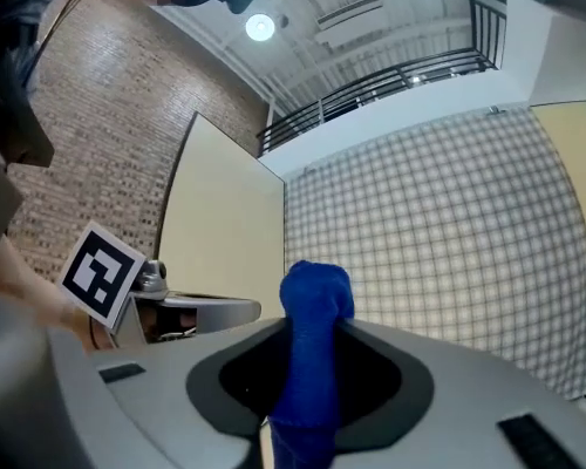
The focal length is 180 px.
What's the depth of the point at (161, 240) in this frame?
596 millimeters
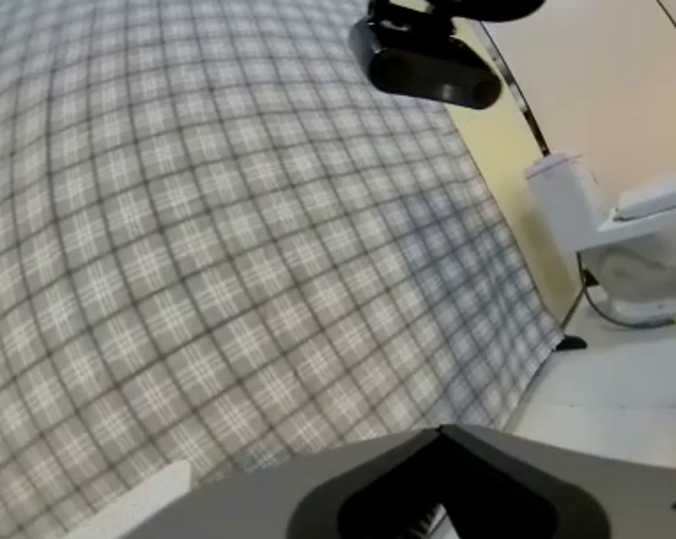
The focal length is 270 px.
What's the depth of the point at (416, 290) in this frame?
502 millimeters
